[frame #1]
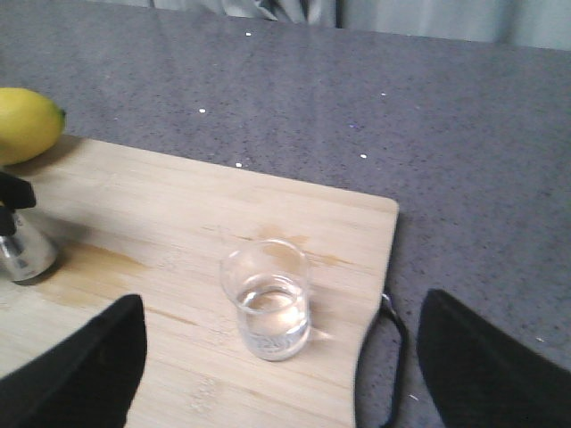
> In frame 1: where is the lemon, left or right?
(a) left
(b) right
(a) left
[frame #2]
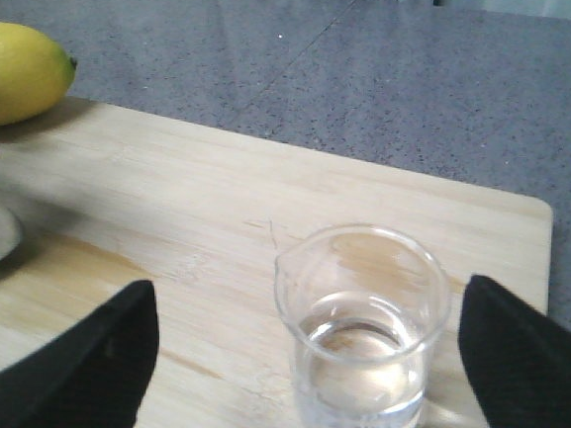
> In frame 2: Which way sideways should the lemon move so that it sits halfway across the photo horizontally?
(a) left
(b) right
(b) right
